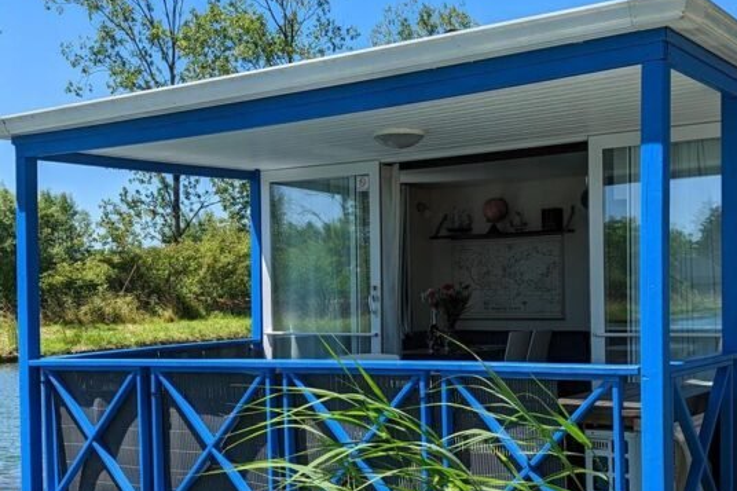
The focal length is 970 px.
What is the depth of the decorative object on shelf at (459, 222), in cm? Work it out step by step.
Edge pixels: (447, 224), (472, 224)
True span ≈ 21.0 cm
Span in the image = 472 − 447 = 25 px
Depth = focal length × true span / span in the image = 970 × 21.0 / 25 = 814.8 cm
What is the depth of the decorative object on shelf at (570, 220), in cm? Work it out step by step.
Edge pixels: (572, 204), (568, 232)
True span ≈ 22.1 cm
Span in the image = √((572 − 568)² + (232 − 204)²) = 28 px
Depth = focal length × true span / span in the image = 970 × 22.1 / 28 = 765.6 cm
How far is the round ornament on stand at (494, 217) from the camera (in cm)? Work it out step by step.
Edge pixels: (496, 196), (496, 234)
True span ≈ 29.8 cm
Span in the image = 234 − 196 = 38 px
Depth = focal length × true span / span in the image = 970 × 29.8 / 38 = 760.7 cm
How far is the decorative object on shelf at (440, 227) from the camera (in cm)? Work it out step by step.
Edge pixels: (447, 213), (433, 239)
True span ≈ 23.7 cm
Span in the image = √((447 − 433)² + (239 − 213)²) = 30 px
Depth = focal length × true span / span in the image = 970 × 23.7 / 30 = 766.3 cm
